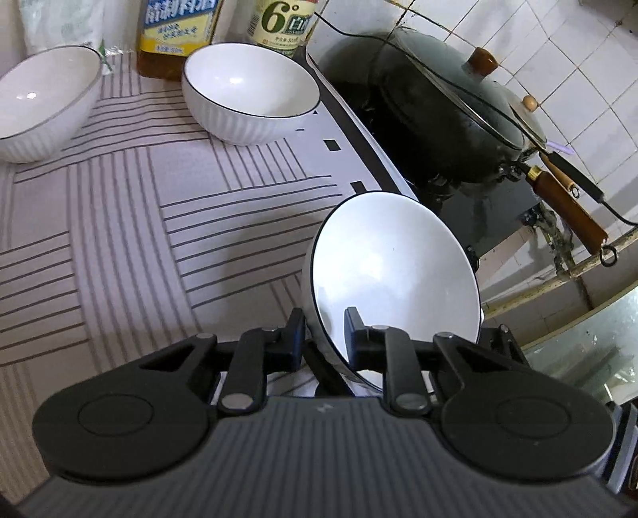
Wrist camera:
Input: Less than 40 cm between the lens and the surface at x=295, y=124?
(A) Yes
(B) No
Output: (A)
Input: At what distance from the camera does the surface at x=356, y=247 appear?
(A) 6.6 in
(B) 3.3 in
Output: (A)
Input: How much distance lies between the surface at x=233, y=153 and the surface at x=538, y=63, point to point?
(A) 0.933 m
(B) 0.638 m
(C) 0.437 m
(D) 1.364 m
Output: (A)
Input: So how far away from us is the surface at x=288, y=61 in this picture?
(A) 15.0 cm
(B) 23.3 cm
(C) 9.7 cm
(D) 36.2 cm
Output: (B)
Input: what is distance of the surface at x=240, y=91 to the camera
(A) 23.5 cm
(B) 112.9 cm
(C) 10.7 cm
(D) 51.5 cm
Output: (A)
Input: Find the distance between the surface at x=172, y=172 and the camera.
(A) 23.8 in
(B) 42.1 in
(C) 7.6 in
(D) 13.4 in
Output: (C)
